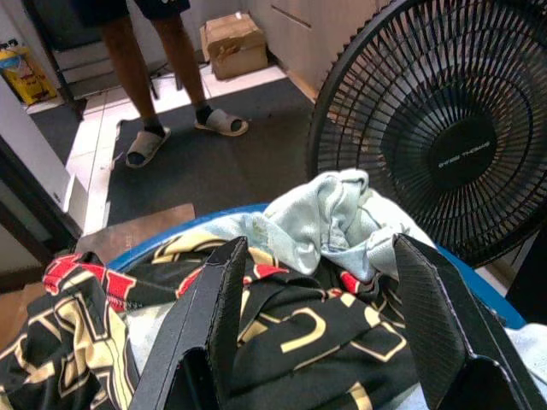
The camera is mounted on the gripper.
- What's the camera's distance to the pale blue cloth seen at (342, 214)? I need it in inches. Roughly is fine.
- Around 10 inches.
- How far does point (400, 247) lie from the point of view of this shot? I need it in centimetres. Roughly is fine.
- Roughly 11 centimetres from the viewpoint.
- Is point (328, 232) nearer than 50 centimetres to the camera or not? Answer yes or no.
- Yes
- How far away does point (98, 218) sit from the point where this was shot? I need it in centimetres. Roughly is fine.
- 110 centimetres from the camera.
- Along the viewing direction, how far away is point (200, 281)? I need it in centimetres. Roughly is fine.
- Around 9 centimetres.
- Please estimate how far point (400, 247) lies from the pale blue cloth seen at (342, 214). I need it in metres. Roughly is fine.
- 0.15 metres
